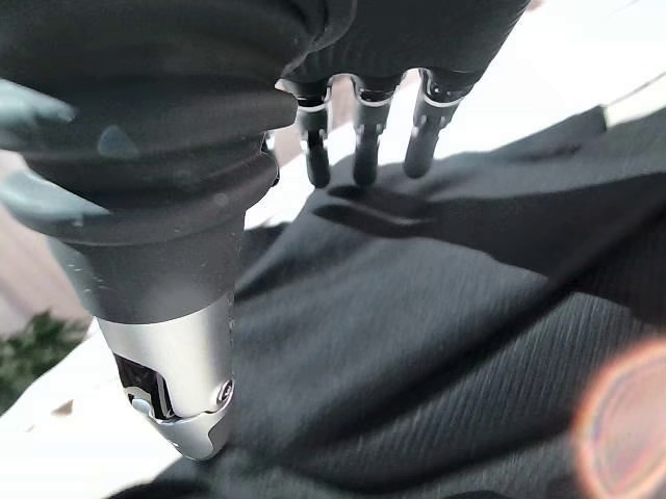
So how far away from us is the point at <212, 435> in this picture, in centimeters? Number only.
9.6

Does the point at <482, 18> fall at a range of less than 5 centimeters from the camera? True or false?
False.

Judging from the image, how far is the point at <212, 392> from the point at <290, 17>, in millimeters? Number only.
85

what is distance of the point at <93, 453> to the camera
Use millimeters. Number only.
169

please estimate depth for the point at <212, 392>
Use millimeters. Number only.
87

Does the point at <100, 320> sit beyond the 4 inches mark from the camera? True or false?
False.

